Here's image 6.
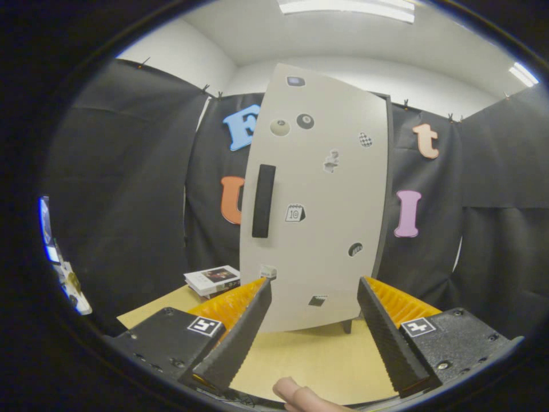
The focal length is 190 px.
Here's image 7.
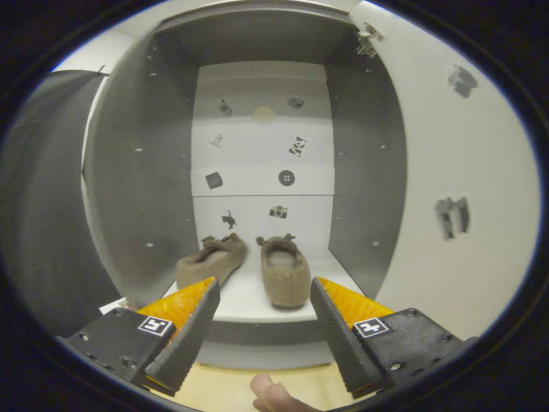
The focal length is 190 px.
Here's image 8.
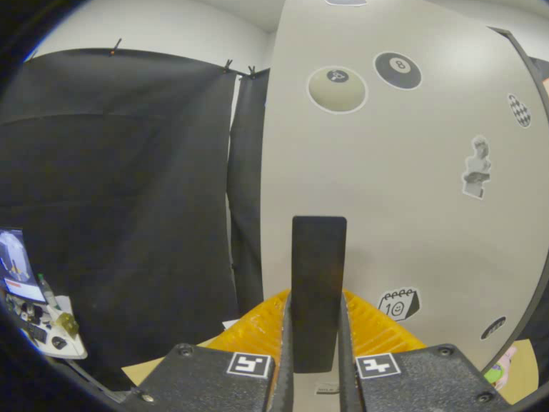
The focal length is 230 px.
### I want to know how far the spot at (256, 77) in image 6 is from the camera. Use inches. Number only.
59.6

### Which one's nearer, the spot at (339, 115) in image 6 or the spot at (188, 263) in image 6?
spot at (339, 115) in image 6

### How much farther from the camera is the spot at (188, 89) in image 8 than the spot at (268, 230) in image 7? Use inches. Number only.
19.2

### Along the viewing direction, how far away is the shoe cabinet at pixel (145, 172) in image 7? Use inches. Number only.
9.2

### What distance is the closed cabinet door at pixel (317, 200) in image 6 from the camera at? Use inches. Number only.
15.1

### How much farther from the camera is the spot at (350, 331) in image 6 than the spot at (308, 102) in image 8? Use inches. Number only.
13.4

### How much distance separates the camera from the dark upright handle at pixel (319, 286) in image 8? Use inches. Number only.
5.3

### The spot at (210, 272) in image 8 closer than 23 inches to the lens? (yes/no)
no

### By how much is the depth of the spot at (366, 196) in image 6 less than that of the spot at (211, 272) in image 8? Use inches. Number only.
24.8

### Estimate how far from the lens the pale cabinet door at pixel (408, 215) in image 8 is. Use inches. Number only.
6.3

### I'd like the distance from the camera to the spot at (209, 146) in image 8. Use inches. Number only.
41.3

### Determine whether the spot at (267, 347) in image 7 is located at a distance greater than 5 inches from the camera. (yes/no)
yes

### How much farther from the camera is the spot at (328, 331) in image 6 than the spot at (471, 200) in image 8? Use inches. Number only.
15.1

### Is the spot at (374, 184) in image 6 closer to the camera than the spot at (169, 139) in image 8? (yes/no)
yes

